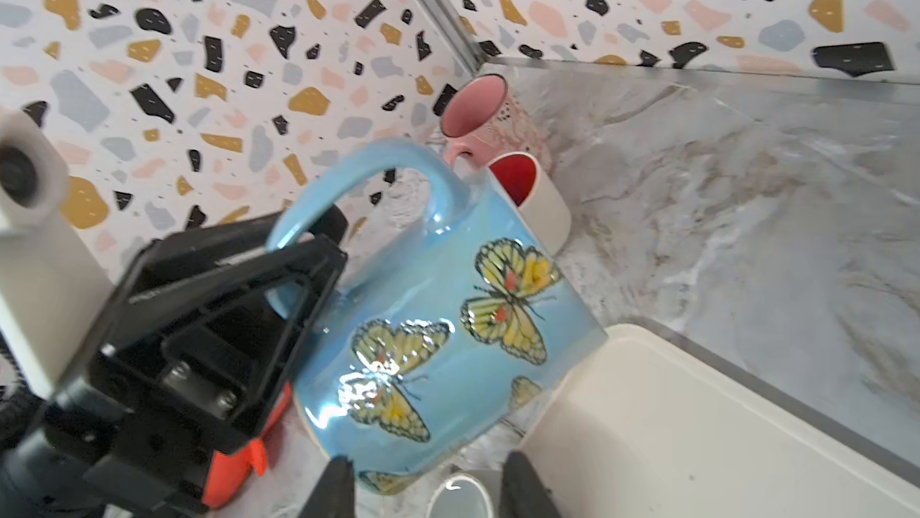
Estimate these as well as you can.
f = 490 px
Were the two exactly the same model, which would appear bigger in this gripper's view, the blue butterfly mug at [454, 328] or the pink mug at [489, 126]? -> The blue butterfly mug.
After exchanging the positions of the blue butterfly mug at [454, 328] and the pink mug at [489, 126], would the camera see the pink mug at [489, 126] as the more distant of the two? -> No.
